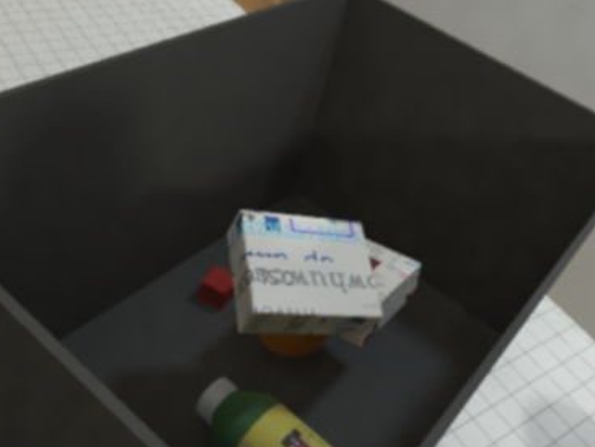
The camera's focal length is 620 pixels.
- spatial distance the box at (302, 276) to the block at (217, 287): 15 centimetres.
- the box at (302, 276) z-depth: 37 centimetres.
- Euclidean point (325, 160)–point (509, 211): 18 centimetres.
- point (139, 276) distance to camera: 50 centimetres.
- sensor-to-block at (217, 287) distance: 50 centimetres.
